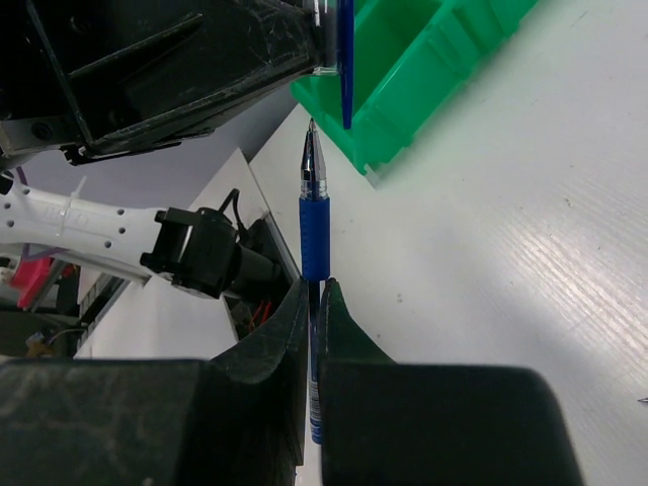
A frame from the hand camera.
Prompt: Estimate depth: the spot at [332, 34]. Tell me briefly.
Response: Around 10.5 cm.

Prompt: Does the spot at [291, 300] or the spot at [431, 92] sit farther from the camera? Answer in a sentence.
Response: The spot at [431, 92] is farther.

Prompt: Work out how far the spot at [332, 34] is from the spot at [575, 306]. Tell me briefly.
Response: roughly 25.8 cm

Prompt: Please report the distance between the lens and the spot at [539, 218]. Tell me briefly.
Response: 31.3 cm, roughly.

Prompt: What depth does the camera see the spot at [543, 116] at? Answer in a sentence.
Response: Its depth is about 34.4 cm.

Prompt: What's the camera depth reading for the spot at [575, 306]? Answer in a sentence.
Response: Its depth is about 27.3 cm.

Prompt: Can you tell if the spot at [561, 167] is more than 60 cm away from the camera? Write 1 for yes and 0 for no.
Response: 0

